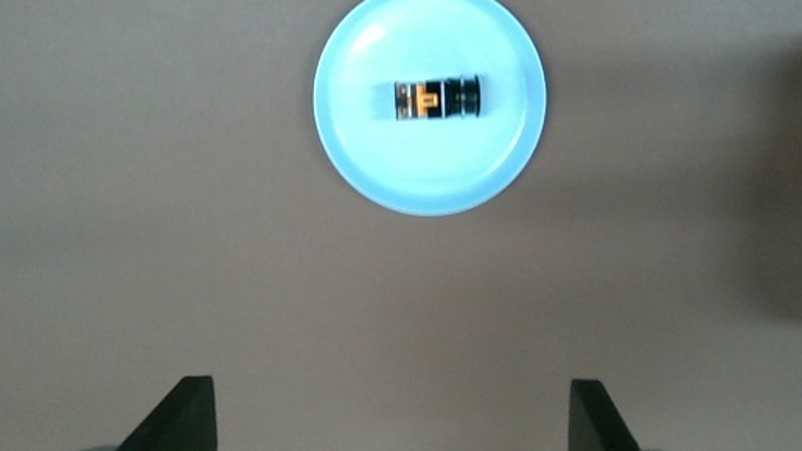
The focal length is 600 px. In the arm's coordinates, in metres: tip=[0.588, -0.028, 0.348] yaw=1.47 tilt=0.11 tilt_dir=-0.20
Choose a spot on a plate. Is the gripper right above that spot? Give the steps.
Plate: at (426, 176)
Going straight down, the gripper lands at: (423, 178)
Error right in the image ≈ 0.003 m
Error up in the image ≈ 0.002 m
Image right, in the arm's axes = (cos(yaw), sin(yaw)) = (cos(1.47), sin(1.47)) = (0.101, 0.995)
Image up, in the arm's axes = (-sin(yaw), cos(yaw)) = (-0.995, 0.101)
Move = error right * image right + error up * image up = 0.003 * (0.101, 0.995) + 0.002 * (-0.995, 0.101) = (-0.002, 0.003) m
Target = tip + move = (0.588, -0.028) + (-0.002, 0.003) = (0.586, -0.025) m
Distance to move = sqrt((-0.002)^2 + 0.003^2) = 0.004 m
Lined up (within 0.02 m)? 0.004 < 0.02, so yes
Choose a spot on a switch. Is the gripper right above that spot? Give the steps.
Switch: at (435, 98)
Going straight down, the gripper lands at: (423, 178)
Error right in the image ≈ 0.011 m
Error up in the image ≈ 0.068 m
Image right, in the arm's axes = (cos(yaw), sin(yaw)) = (cos(1.47), sin(1.47)) = (0.101, 0.995)
Image up, in the arm's axes = (-sin(yaw), cos(yaw)) = (-0.995, 0.101)
Move = error right * image right + error up * image up = 0.011 * (0.101, 0.995) + 0.068 * (-0.995, 0.101) = (-0.067, 0.018) m
Target = tip + move = (0.588, -0.028) + (-0.067, 0.018) = (0.521, -0.010) m
Distance to move = sqrt((-0.067)^2 + 0.018^2) = 0.069 m
Lined up (within 0.02 m)? 0.069 >= 0.02, so no
